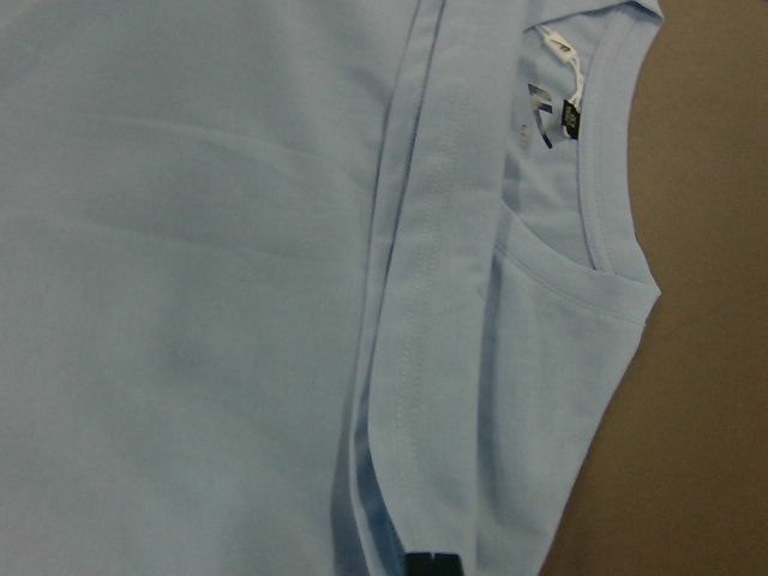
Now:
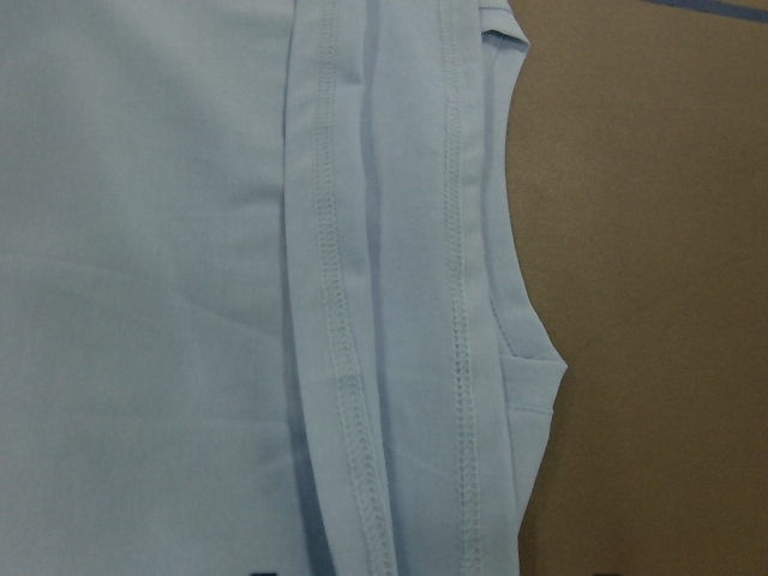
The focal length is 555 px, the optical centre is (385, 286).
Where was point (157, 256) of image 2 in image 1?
[368, 193]
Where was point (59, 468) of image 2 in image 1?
[293, 349]
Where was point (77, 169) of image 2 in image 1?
[304, 113]
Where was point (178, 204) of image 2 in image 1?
[384, 152]
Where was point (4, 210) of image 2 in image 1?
[247, 140]
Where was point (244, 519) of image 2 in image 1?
[433, 408]
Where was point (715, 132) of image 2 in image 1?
out of view
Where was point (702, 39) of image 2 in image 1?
out of view
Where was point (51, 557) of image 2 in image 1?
[288, 414]
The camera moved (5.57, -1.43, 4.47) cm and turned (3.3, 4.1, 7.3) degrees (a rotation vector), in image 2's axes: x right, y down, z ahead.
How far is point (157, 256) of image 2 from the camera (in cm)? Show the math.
Match in image 1: (368, 193)
Lens distortion: small
Corrected for the turn = (368, 193) rotated by (-3.3, -4.1, -7.3) degrees = (319, 231)
Disparity in x = 319 - 157 = 162 px
Pixels from centre = 319 - 385 = -66 px
Depth = (focal length * move right - pixels from centre * move ahead) / disparity = (555 * 5.57 - (-66) * 4.47) / 162 = (3091.35 - (-295.02)) / 162 = 3386.37 / 162 = 20.9 cm
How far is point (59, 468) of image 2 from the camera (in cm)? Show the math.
Match in image 1: (293, 349)
Lens distortion: small
Corrected for the turn = (293, 349) rotated by (-3.3, -4.1, -7.3) degrees = (262, 397)
Disparity in x = 262 - 59 = 203 px
Pixels from centre = 262 - 385 = -123 px
Depth = (focal length * move right - pixels from centre * move ahead) / disparity = (555 * 5.57 - (-123) * 4.47) / 203 = (3091.35 - (-549.81)) / 203 = 3641.16 / 203 = 17.9 cm
